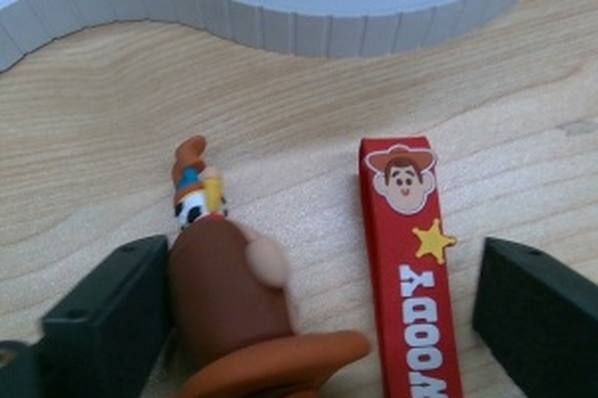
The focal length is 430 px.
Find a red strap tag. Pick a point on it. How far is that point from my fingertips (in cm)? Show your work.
Where the fingertips would meet: at (320, 267), depth ≈ 11.4 cm
Red strap tag: at (407, 241), depth ≈ 10.0 cm
Forward = object depth - fingertip depth = 10.0 - 11.4 = -1.4 cm
Right of the fingertips ≈ 1.9 cm
Down from the fingertips ≈ -0.7 cm
Total distance = √(forward² + right² + down²) = √((-1.4)² + 1.9² + (-0.7)²) = 2.5 cm
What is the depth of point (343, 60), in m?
0.13
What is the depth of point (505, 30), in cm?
13.7
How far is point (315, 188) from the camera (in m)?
0.12
